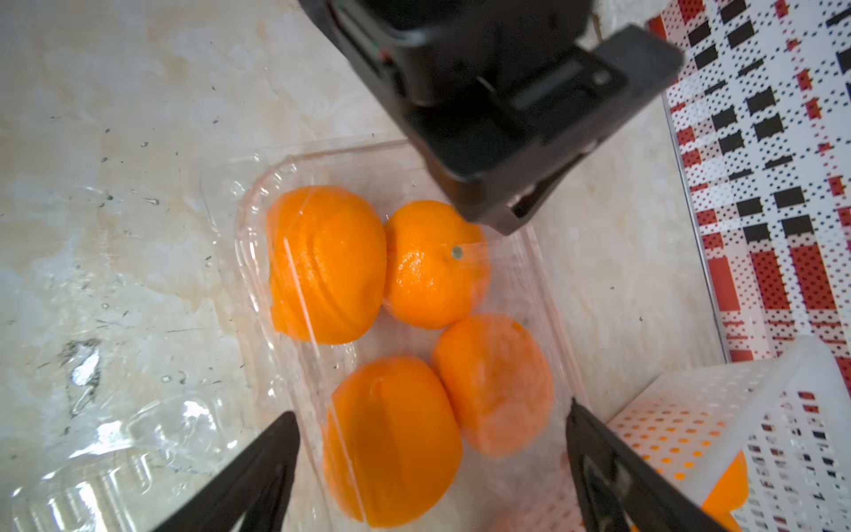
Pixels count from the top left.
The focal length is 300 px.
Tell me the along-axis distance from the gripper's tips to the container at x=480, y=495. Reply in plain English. Looking down the gripper's axis, the fingertips are behind the container at x=480, y=495 by 5.8 cm.
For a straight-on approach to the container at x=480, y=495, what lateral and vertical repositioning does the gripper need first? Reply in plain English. To line the gripper up with the container at x=480, y=495, it should move 3.6 cm right and 14.6 cm down.
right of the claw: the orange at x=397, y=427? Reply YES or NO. NO
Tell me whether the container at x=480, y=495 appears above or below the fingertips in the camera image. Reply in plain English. The container at x=480, y=495 appears below the fingertips in the camera image.
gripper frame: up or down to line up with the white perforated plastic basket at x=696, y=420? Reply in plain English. In the gripper's own frame, the vertical direction toward the white perforated plastic basket at x=696, y=420 is down.
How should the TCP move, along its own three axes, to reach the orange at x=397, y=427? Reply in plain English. The hand-frame displacement from the fingertips to the orange at x=397, y=427 is 1.6 cm left, 4.5 cm down and 3.4 cm forward.
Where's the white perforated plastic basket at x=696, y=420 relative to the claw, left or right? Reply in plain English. The side of the gripper that the white perforated plastic basket is on is the right.
